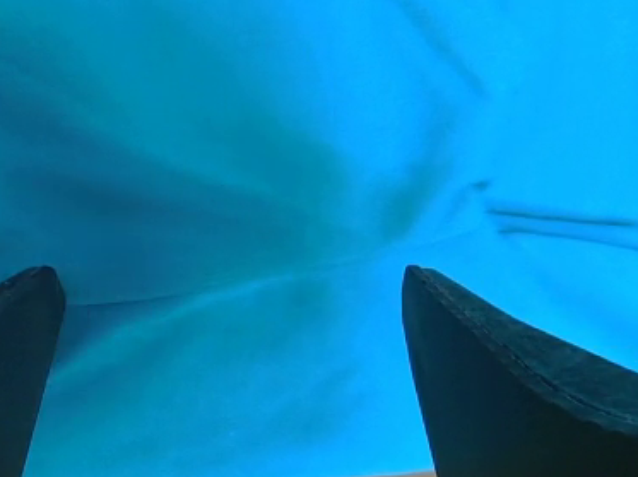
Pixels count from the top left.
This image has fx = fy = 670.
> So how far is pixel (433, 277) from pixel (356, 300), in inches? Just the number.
2.5
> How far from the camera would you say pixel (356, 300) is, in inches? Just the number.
7.9
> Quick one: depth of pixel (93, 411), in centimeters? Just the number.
17.5
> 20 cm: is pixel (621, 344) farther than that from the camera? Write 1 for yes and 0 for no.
1
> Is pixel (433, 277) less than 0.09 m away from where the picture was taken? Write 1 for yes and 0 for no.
0
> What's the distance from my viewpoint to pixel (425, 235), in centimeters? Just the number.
20.3
